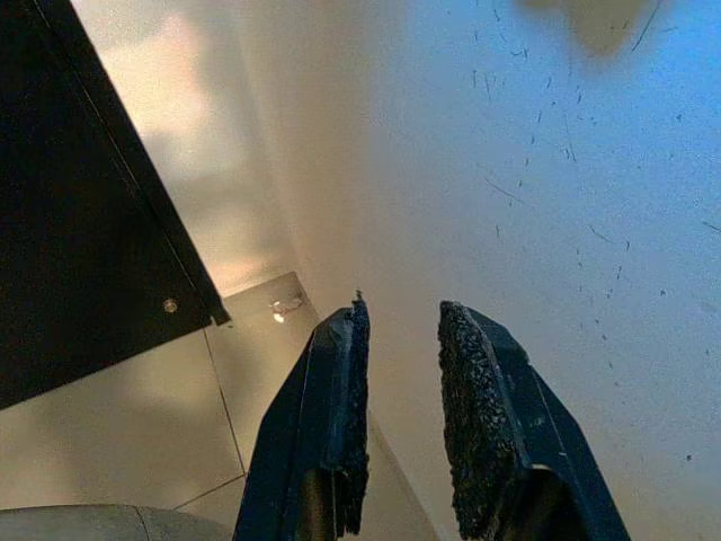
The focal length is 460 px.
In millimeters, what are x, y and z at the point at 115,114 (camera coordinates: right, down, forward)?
(-378, -228, 700)

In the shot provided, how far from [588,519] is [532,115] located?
0.553 ft

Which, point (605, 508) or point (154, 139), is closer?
point (605, 508)

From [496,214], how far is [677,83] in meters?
0.111

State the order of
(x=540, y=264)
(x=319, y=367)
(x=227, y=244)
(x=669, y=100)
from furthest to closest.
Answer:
(x=227, y=244) > (x=540, y=264) > (x=669, y=100) > (x=319, y=367)

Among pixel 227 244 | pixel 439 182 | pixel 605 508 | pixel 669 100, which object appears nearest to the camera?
pixel 605 508

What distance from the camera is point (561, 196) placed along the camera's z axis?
0.630 feet

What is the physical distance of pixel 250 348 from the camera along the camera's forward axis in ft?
3.032

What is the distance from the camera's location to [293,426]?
0.245 ft

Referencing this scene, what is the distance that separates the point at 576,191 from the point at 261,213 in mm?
737

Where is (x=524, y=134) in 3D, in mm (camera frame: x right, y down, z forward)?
(74, -56, 201)

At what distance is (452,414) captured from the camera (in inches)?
3.79

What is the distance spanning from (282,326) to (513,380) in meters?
0.897

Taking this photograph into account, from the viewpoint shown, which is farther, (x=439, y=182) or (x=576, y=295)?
(x=439, y=182)

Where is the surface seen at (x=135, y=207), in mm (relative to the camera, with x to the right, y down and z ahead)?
(-395, -93, 797)

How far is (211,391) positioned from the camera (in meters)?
0.871

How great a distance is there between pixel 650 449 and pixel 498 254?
0.113 meters

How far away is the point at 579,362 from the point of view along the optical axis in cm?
21.4

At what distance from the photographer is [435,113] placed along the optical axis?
0.854 feet

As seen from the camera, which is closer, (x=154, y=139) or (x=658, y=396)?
(x=658, y=396)

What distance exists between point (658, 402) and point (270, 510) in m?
0.176

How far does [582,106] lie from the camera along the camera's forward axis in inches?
6.58

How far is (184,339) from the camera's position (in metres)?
0.959
